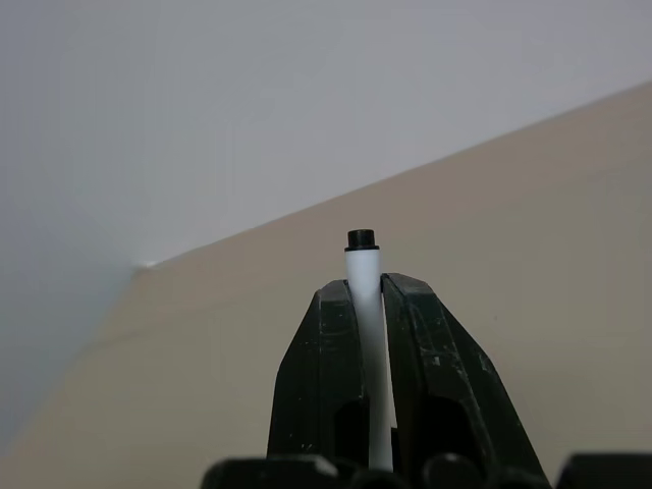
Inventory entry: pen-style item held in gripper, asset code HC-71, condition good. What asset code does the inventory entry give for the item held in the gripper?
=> HC-71
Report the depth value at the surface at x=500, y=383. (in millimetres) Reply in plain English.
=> Estimated at 62 millimeters.
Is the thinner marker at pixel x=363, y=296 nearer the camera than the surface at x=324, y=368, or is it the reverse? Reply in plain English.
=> The surface at x=324, y=368 sits closer.
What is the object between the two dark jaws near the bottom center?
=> A marker pen
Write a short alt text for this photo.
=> A dark two-jaw gripper holds a white marker with a black end against a plain beige and gray background.
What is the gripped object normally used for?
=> Writing or drawing
